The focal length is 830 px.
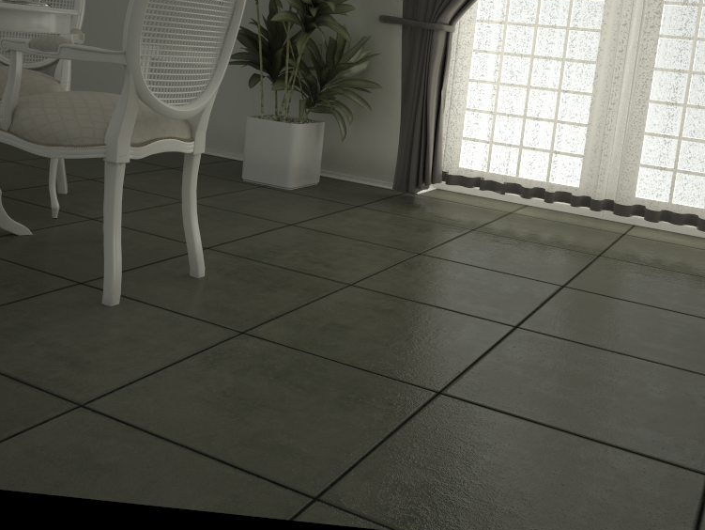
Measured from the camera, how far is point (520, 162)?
433 centimetres

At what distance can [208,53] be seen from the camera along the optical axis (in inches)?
98.7

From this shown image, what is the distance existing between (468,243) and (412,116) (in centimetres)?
98

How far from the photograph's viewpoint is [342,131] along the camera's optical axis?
178 inches

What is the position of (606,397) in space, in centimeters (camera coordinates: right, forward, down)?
(64, 215, 33)

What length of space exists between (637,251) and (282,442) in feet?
8.29

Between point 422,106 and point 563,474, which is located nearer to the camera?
point 563,474

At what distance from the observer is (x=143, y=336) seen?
7.31 feet

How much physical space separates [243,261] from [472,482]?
1523mm

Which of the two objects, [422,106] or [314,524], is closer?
[314,524]

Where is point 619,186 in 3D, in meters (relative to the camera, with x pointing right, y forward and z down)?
(1.31, 4.05, -0.38)

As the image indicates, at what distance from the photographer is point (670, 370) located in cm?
237

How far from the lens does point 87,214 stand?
3.44 metres

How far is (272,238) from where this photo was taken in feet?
11.1

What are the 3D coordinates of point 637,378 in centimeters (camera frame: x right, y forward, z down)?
(77, 229, 30)

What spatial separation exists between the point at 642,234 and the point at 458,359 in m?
2.25

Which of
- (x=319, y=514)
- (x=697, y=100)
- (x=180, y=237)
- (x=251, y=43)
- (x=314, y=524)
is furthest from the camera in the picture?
(x=251, y=43)

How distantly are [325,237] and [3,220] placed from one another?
48.7 inches

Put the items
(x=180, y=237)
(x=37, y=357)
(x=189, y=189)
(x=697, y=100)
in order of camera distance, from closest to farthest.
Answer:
(x=37, y=357), (x=189, y=189), (x=180, y=237), (x=697, y=100)

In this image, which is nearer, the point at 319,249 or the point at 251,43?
the point at 319,249

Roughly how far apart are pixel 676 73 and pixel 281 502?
10.1 ft

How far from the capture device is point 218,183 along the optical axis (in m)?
4.37

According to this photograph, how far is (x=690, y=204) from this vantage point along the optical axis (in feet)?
13.1
